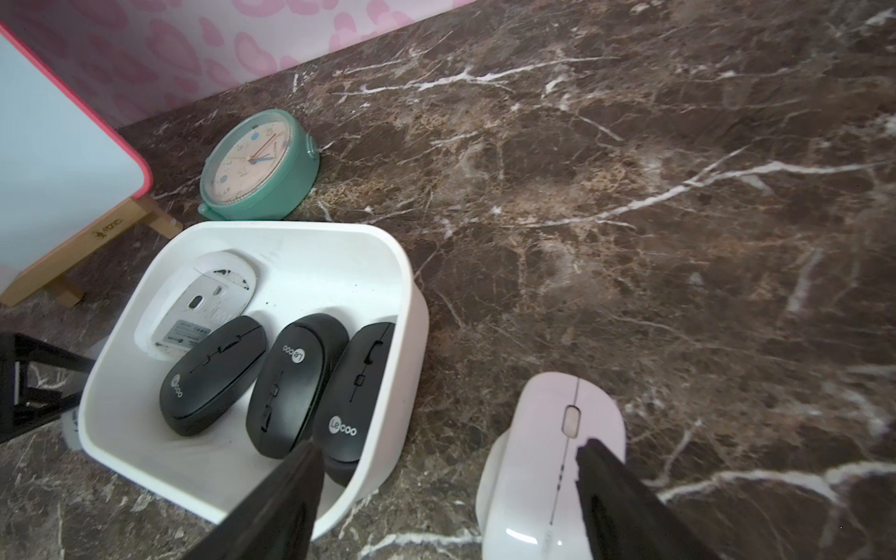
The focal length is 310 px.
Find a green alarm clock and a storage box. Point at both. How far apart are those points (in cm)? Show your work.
Green alarm clock: pixel (262, 164), depth ~ 32.2 cm
Storage box: pixel (337, 269), depth ~ 26.0 cm
Gap in the image plane ~ 14.2 cm
Depth gap = 32.2 - 26.0 = 6.2 cm
Total distance = sqrt(gap in the image plane**2 + depth gap**2) = sqrt(14.2**2 + 6.2**2) = 15.5 cm
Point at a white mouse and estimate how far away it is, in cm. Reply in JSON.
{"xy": [527, 496], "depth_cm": 15.2}
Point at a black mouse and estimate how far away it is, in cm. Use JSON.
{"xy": [309, 345], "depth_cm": 22.4}
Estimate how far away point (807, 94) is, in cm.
21.6
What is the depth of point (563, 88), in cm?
28.5
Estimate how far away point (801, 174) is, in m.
0.198
